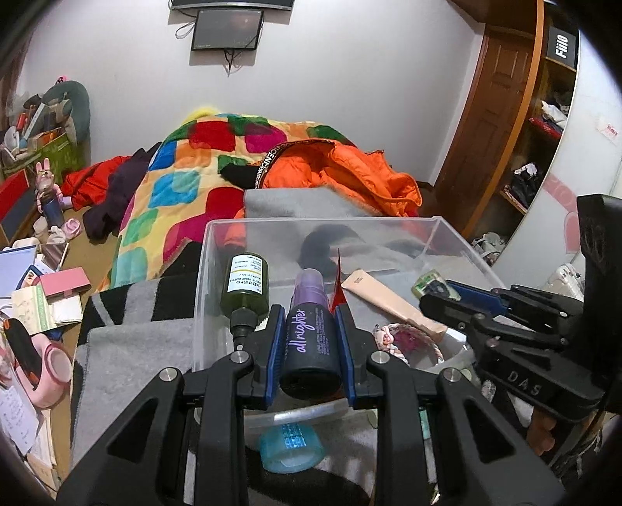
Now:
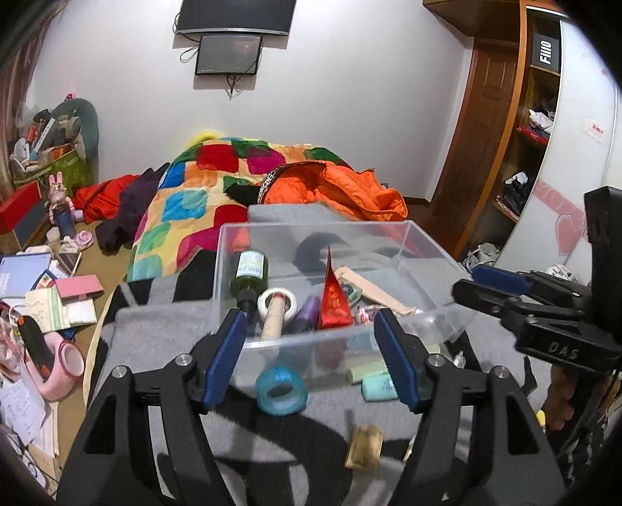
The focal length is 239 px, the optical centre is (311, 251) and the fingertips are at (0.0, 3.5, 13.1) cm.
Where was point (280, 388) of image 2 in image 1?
[291, 451]
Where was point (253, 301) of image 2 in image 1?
[251, 325]
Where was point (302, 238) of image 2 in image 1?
[308, 231]
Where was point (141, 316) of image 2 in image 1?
[116, 339]
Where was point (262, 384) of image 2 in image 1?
[268, 448]
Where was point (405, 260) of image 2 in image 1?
[429, 261]
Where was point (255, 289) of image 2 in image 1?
[252, 307]
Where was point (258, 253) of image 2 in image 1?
[255, 258]
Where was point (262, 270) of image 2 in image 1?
[260, 281]
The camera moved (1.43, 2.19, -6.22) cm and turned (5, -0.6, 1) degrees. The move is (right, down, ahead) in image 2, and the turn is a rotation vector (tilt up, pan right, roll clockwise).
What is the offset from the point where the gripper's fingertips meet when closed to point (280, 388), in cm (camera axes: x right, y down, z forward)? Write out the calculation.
Match in image 1: (291, 451)
Lens distortion: too large to triangulate
Estimated depth: about 16.4 cm
Right of the camera: about -2.4 cm
Down from the camera: about 10.7 cm
Offset = (right, down, depth) - fingertips = (-2.4, 10.7, 16.4) - (0.0, 3.5, 13.1) = (-2.4, 7.2, 3.3) cm
Between the fingers? no
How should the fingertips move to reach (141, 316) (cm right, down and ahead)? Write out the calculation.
Match in image 1: (116, 339)
Lens distortion: too large to triangulate
Estimated depth: about 20.5 cm
Right of the camera: about -18.5 cm
Down from the camera: about 7.0 cm
Offset = (right, down, depth) - fingertips = (-18.5, 7.0, 20.5) - (0.0, 3.5, 13.1) = (-18.5, 3.5, 7.4) cm
Between the fingers? no
